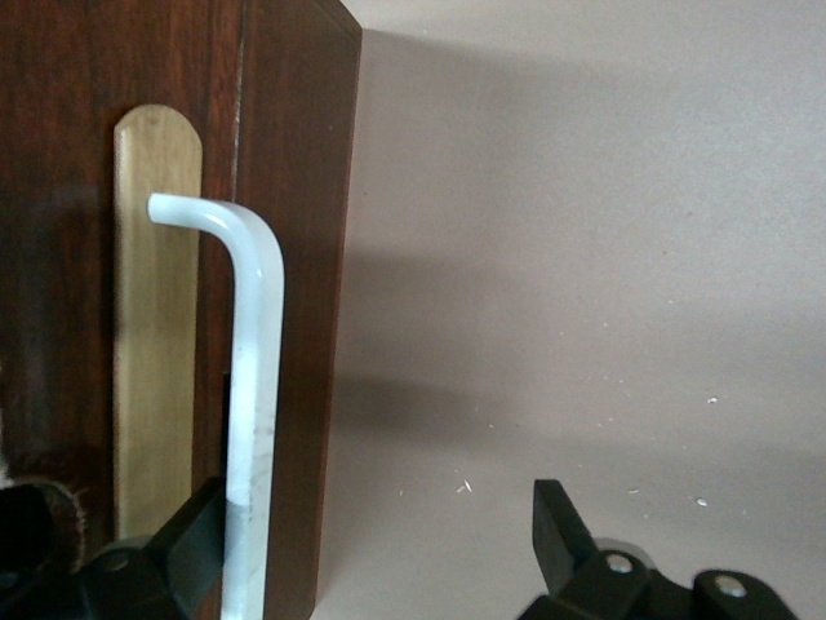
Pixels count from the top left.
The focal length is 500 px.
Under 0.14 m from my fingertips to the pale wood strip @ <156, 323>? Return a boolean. True
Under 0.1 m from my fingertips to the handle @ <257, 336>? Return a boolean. True
